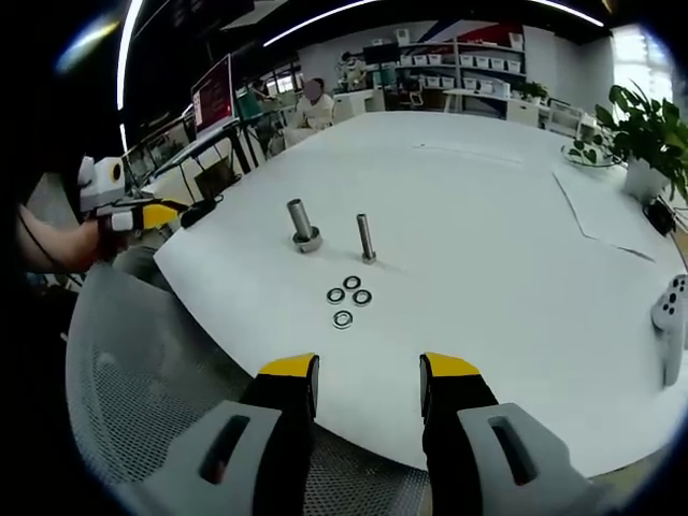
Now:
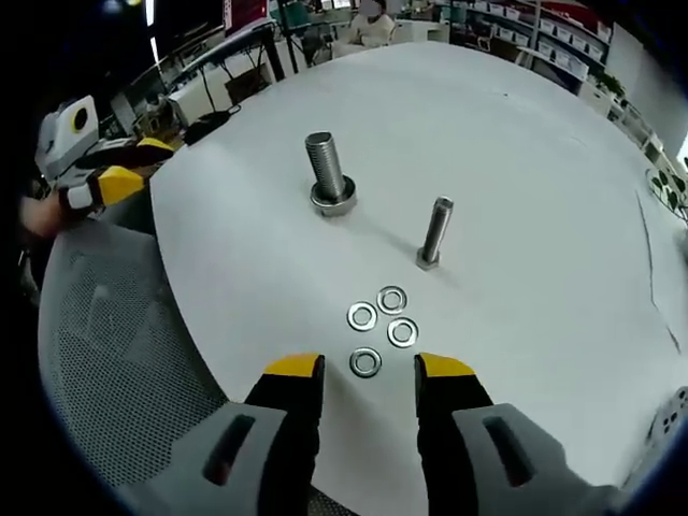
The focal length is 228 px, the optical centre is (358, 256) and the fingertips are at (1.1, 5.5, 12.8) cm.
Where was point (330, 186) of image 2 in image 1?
[304, 231]
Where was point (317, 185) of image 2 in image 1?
[296, 232]
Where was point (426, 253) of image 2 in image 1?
[366, 252]
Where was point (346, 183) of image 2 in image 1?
[313, 229]
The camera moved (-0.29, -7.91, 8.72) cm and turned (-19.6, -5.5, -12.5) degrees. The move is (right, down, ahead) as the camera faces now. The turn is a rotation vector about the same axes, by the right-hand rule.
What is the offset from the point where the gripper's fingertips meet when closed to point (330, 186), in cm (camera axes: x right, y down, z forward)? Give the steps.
In image 1: (304, 231)
Lens distortion: small
Without the rotation = (304, 231) rotated by (19.6, 5.5, 12.5) degrees = (338, 137)
Disparity in y = 137 - 186 = -49 px
Pixels from centre = 137 - 256 = -119 px
Depth = (focal length · move down - pixels from centre · move ahead) / disparity = (228 · (-7.91) - (-119) · 8.72) / (-49) = (-1803.48 - (-1037.68)) / (-49) = -765.8 / (-49) = 15.6 cm
Right of the camera ≈ -2.0 cm
Down from the camera ≈ -4.9 cm
From the fingertips = (right, down, depth) - fingertips = (-2.0, -4.9, 15.6) - (1.1, 5.5, 12.8) = (-3.1, -10.4, 2.8) cm
Between the fingers? no
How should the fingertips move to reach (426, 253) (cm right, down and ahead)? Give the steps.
In image 1: (366, 252)
Lens distortion: small
Without the rotation = (366, 252) rotated by (19.6, 5.5, 12.5) degrees = (399, 175)
Disparity in y = 175 - 253 = -78 px
Pixels from centre = 175 - 256 = -81 px
Depth = (focal length · move down - pixels from centre · move ahead) / disparity = (228 · (-7.91) - (-81) · 8.72) / (-78) = (-1803.48 - (-706.32)) / (-78) = -1097.16 / (-78) = 14.1 cm
Right of the camera = (x - centre x) · depth / focal length = (426 - 358) · 14.1 / 228 = 4.2 cm
Down from the camera = (y - centre y) · depth / focal length = (253 - 256) · 14.1 / 228 = -0.2 cm
From the fingertips = (right, down, depth) - fingertips = (4.2, -0.2, 14.1) - (1.1, 5.5, 12.8) = (3.1, -5.7, 1.3) cm
Between the fingers? no
